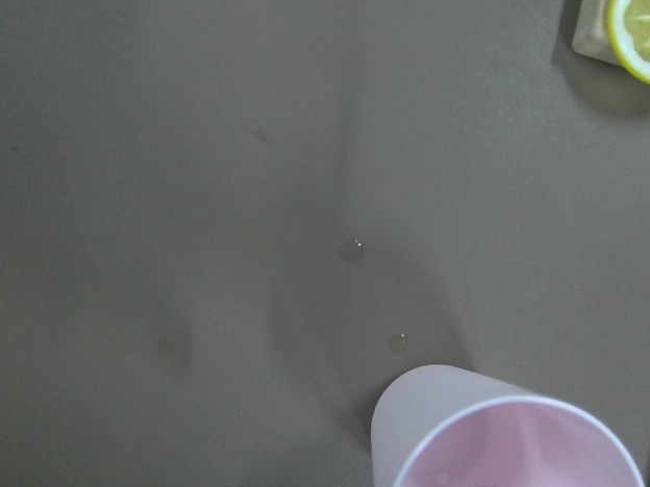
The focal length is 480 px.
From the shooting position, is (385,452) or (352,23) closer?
(385,452)

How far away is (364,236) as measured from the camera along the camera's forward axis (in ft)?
0.700

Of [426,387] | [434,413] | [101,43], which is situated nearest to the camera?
[434,413]

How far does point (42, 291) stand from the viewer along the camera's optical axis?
203mm

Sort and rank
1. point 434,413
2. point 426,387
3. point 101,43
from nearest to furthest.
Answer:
point 434,413 → point 426,387 → point 101,43

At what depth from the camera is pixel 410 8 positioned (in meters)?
0.216

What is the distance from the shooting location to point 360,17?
8.45 inches

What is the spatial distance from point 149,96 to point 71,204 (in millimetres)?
57

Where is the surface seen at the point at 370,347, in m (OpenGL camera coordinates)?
(0.020, -0.046, -0.213)

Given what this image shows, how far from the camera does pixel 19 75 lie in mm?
204

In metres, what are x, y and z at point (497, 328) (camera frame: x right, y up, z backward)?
(0.077, -0.038, -0.217)

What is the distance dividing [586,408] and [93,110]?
0.255 m

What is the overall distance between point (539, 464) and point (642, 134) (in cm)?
15.5

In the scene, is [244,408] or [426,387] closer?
[426,387]

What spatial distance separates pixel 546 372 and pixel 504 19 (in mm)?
161

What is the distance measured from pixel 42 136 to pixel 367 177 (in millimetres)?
139

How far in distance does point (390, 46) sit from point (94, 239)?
0.503 ft

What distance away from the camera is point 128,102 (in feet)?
0.679

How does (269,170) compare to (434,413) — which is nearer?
(434,413)

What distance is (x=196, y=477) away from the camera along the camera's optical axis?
0.678ft

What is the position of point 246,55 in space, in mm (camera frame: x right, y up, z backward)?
(-34, 82, -211)

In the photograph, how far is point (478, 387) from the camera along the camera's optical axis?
0.551ft

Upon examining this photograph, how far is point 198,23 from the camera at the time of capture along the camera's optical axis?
210 mm
